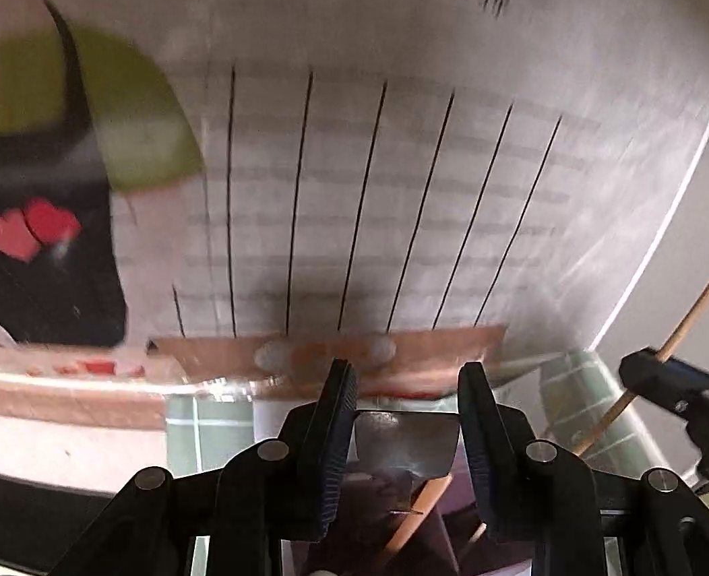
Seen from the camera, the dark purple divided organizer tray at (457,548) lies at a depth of 9.1 inches.
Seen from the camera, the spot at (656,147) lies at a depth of 10.3 inches.
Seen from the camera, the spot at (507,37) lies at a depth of 7.6 inches.
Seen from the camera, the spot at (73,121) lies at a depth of 7.0 inches.
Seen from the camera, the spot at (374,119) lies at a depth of 8.5 inches.
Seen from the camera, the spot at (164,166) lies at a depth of 8.3 inches.
